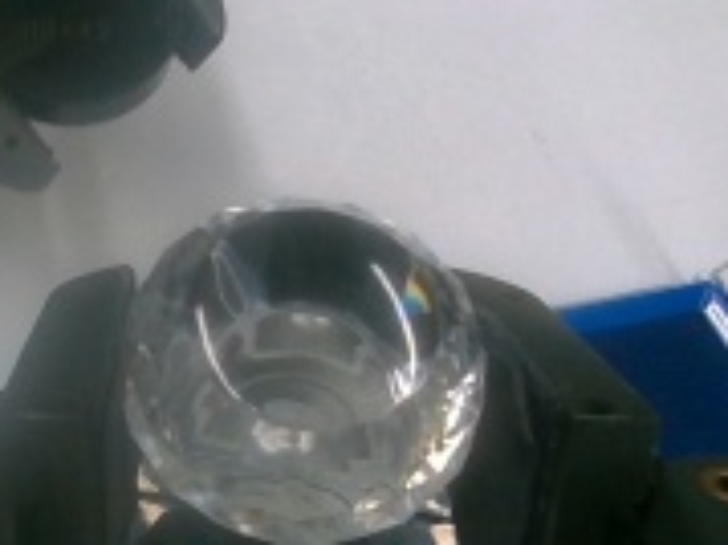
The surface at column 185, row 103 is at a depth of 300 mm.
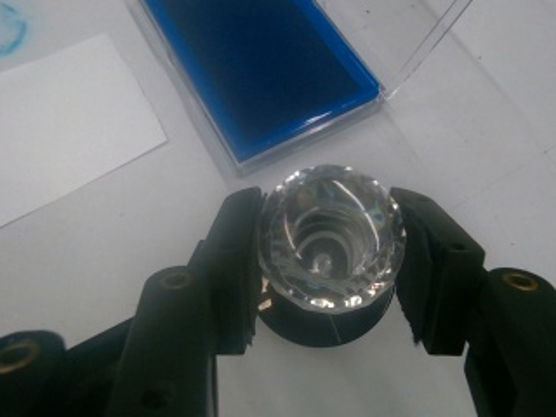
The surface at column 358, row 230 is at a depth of 91 mm.
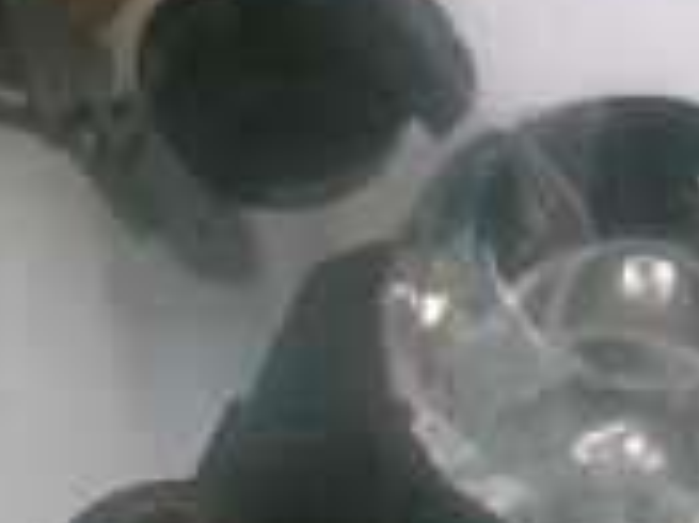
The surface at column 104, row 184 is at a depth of 233 mm.
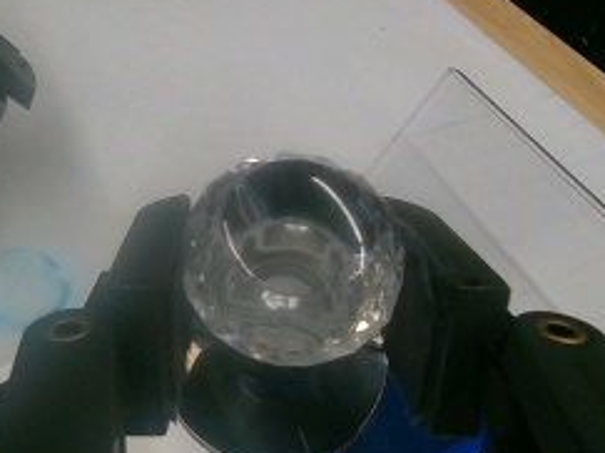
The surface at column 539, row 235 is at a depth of 258 mm.
